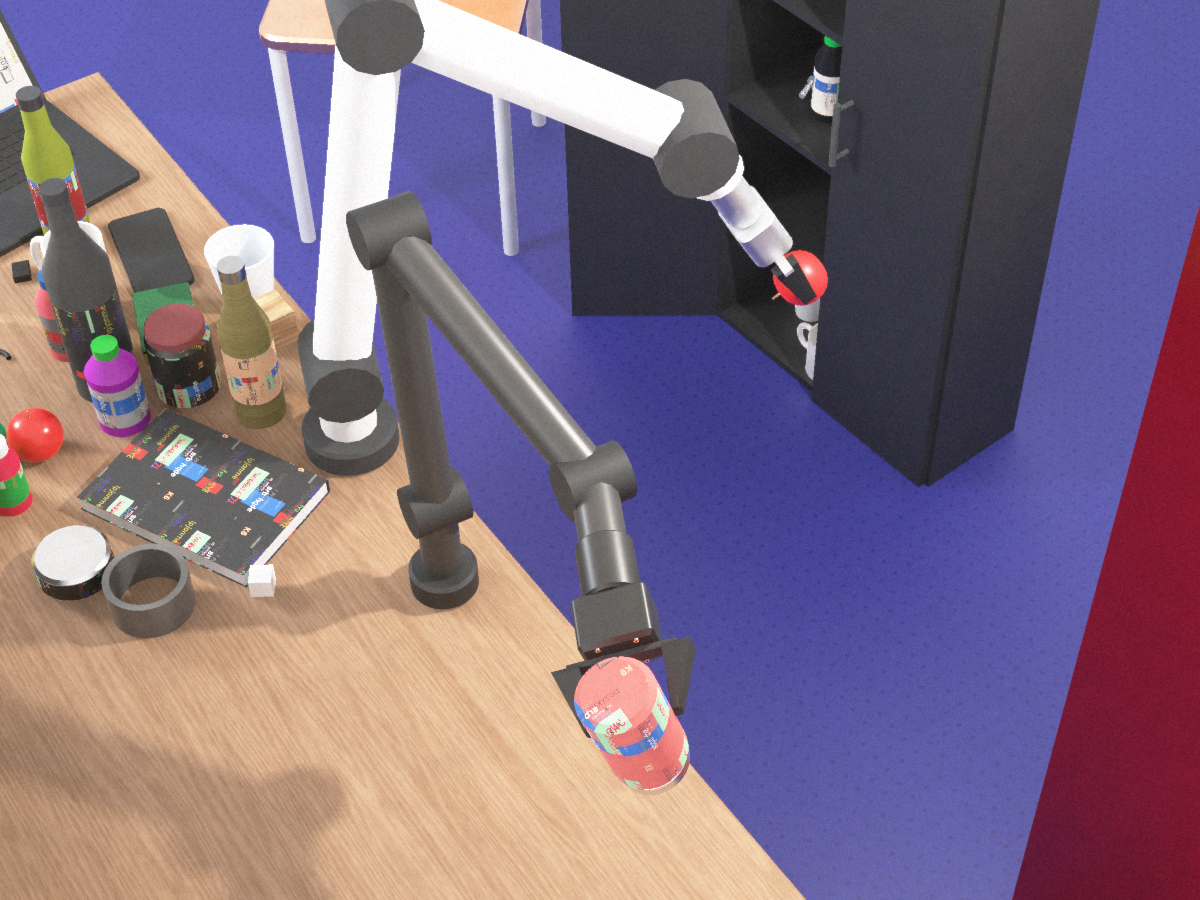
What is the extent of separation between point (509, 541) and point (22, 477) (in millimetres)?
1069

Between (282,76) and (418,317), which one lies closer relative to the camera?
(418,317)

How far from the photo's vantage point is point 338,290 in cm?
206.0

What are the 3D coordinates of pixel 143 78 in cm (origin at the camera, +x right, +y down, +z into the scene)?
(-92.5, -75.3, 396.5)

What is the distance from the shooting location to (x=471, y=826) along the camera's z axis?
192.0 cm

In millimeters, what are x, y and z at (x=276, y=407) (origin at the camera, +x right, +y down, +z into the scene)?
(-377, -49, 2278)

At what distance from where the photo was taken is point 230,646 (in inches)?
81.68

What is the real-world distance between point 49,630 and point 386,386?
132.2cm

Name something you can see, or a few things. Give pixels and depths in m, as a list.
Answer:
- bottle (116,388): 2.226 m

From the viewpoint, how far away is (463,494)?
2008 millimetres

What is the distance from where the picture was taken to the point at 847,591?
3.040m

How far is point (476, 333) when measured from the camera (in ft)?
5.797

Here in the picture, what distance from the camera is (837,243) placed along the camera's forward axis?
9.942 ft

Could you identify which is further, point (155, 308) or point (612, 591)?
point (155, 308)

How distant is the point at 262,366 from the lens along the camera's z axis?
7.287ft

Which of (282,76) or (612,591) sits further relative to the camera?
(282,76)

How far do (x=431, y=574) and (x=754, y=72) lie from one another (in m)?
1.331

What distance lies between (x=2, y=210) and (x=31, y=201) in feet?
0.126
